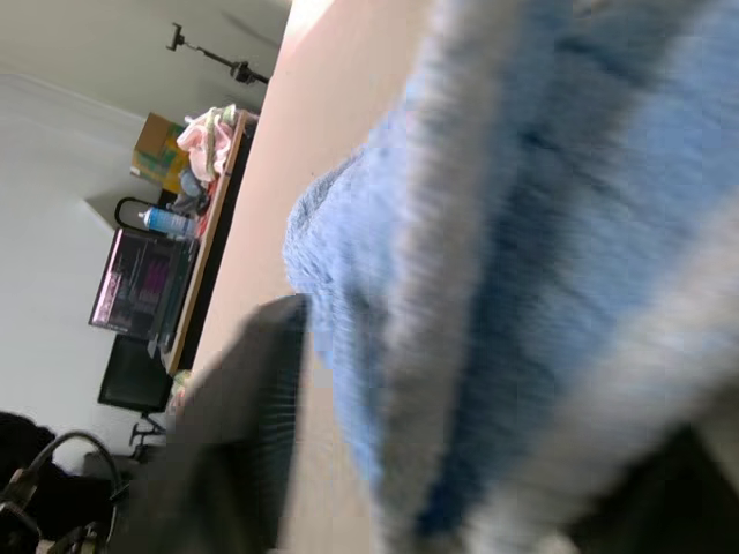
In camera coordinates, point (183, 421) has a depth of 3 in.
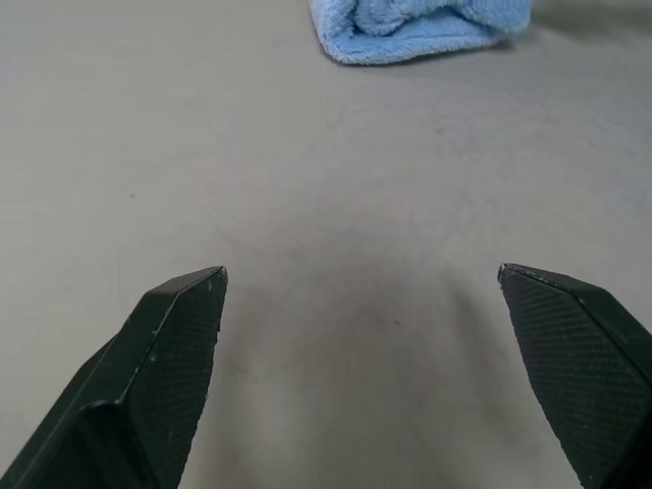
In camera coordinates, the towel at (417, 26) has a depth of 8 in.
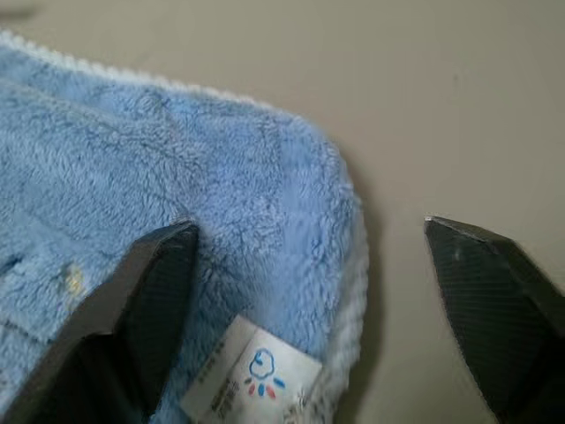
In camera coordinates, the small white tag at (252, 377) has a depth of 3 in.
